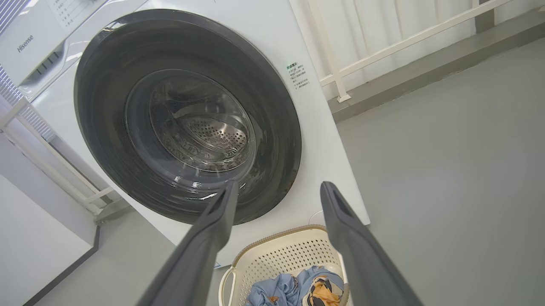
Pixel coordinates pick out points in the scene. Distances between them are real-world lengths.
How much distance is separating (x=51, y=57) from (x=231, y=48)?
0.38 m

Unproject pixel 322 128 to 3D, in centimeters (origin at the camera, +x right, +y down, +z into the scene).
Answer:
(10.7, -4.8, 43.9)

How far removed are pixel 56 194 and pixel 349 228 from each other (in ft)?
6.07

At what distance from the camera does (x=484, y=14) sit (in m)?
1.04

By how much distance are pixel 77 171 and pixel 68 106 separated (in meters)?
1.27

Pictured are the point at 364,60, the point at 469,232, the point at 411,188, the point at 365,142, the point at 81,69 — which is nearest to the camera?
the point at 81,69

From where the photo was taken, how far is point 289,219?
0.57m

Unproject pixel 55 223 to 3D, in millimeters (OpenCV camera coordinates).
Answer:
(-1203, 405, 1145)

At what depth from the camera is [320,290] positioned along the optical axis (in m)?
0.42

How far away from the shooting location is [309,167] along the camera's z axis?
48.8cm

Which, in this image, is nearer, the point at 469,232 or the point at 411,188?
the point at 469,232

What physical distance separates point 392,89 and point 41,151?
211.7cm

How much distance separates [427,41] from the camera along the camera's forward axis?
3.763 feet

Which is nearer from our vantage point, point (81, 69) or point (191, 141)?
point (81, 69)

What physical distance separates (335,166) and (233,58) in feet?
1.02

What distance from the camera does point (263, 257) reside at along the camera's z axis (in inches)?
22.58

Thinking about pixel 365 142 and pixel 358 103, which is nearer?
pixel 365 142

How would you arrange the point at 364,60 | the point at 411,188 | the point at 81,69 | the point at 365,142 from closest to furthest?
the point at 81,69 → the point at 411,188 → the point at 365,142 → the point at 364,60

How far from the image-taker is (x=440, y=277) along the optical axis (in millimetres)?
418

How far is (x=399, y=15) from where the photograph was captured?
39.31 inches

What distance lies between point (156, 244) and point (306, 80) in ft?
3.35

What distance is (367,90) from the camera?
117.5cm

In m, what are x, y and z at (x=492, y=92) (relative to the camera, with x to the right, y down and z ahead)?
(0.861, -0.231, 0.782)
